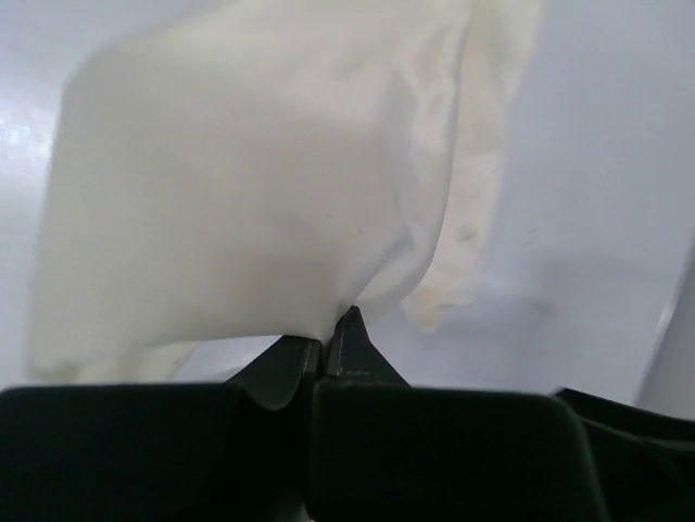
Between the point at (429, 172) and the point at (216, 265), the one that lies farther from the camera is the point at (429, 172).
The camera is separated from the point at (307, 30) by 28.7 centimeters.
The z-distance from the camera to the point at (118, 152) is 26.2 centimeters.
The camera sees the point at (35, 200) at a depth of 24.2 centimeters.
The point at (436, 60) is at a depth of 33.2 centimeters.
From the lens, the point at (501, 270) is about 41.6 centimeters away.
